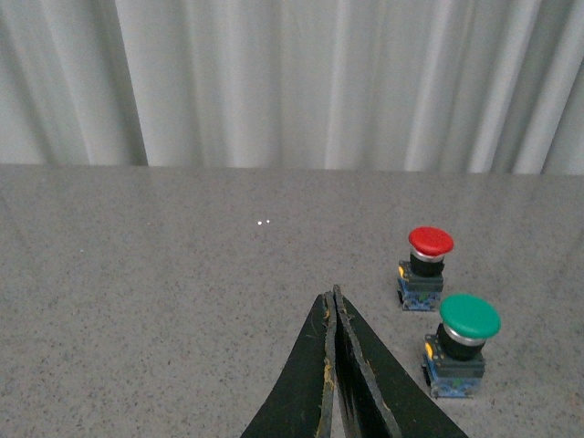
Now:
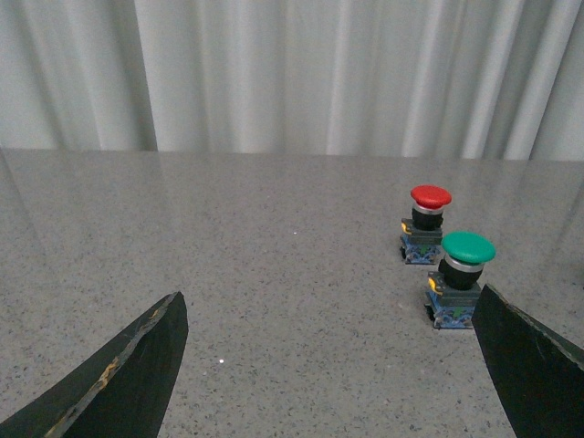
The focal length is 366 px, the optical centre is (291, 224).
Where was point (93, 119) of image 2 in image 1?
[80, 131]
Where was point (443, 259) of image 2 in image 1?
[442, 325]
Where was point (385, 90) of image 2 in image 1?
[387, 100]
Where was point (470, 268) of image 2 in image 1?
[470, 342]
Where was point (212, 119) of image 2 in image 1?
[204, 131]
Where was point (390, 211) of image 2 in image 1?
[389, 240]
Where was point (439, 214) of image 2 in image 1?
[439, 261]
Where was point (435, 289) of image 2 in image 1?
[432, 359]
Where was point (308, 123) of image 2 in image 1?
[306, 135]
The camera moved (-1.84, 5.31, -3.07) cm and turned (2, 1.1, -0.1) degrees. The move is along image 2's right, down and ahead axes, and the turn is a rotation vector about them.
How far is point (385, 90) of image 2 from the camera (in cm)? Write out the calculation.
In image 1: (387, 100)
Lens distortion: small
With the camera's turn undone = (387, 100) rotated by (-2, -1.1, 0.1) degrees = (379, 115)
Parallax in y = 115 − 90 = 25 px
Pixels from centre = 115 − 224 = -109 px
Depth = (focal length × move down − pixels from centre × move ahead) ÷ parallax = (366 × 5.31 − (-109) × (-3.07)) ÷ 25 = (1943.46 − 334.63) ÷ 25 = 1608.83 ÷ 25 = 64.4 cm
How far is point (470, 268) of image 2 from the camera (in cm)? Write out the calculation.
In image 1: (470, 342)
Lens distortion: small
With the camera's turn undone = (470, 342) rotated by (-2, -1.1, 0.1) degrees = (463, 355)
Parallax in y = 355 − 268 = 87 px
Pixels from centre = 355 − 224 = 131 px
Depth = (focal length × move down − pixels from centre × move ahead) ÷ parallax = (366 × 5.31 − 131 × (-3.07)) ÷ 87 = (1943.46 − (-402.17)) ÷ 87 = 2345.63 ÷ 87 = 27.0 cm
